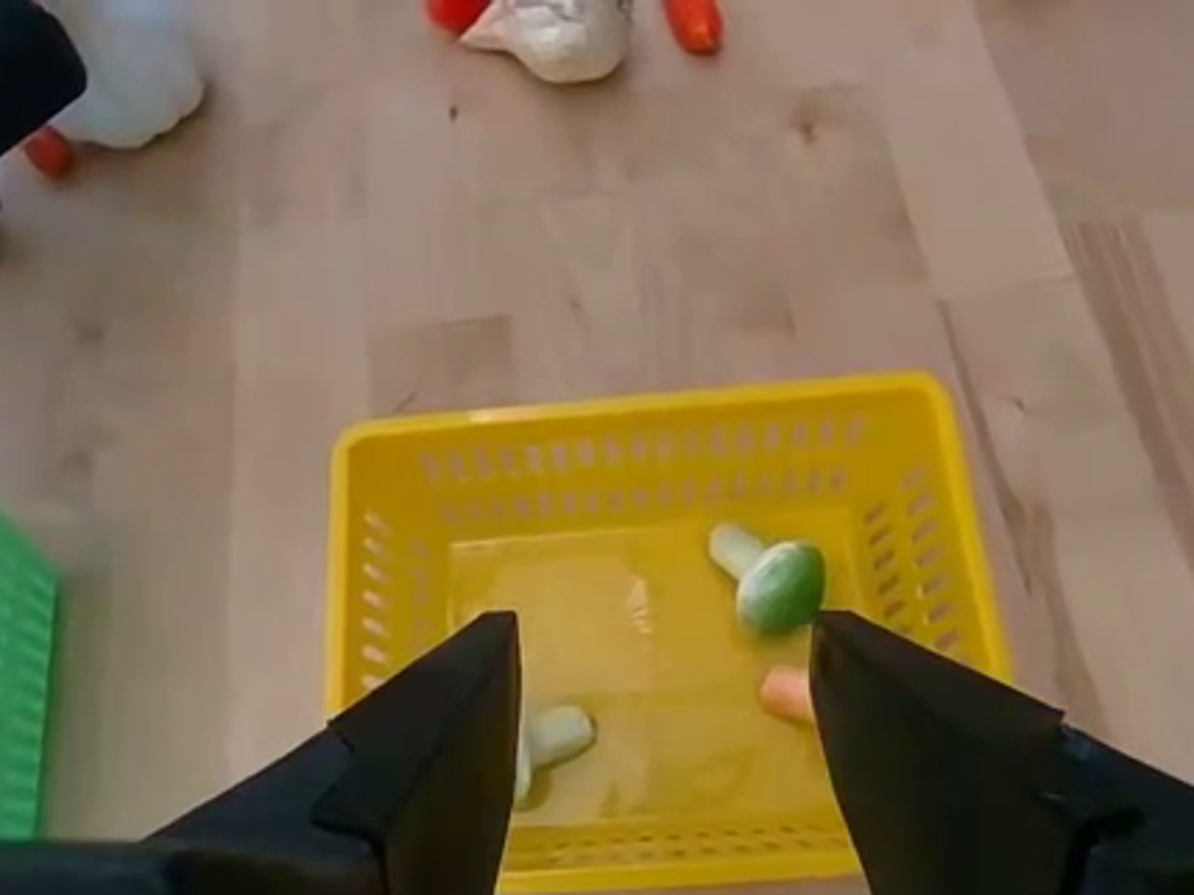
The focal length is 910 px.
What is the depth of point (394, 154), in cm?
33.4
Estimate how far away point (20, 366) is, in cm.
31.1
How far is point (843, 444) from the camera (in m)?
0.240
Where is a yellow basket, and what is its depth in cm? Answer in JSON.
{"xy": [534, 511], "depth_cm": 26.2}
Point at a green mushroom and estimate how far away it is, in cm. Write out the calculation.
Location: (782, 572)
Edge pixels: (767, 545), (767, 634)
Size in pixels = 634 − 545 = 89 px
True size ≈ 2.4 cm
Depth = focal length × true size / size in pixels = 910 × 2.4 / 89 = 24.5 cm
